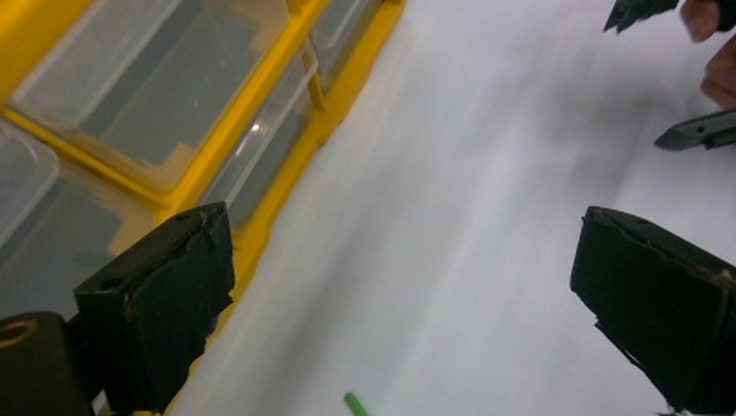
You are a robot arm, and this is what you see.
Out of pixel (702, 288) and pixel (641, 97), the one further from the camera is pixel (641, 97).
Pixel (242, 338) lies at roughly 0.266m from the camera.
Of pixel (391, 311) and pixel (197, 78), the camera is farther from pixel (391, 311).
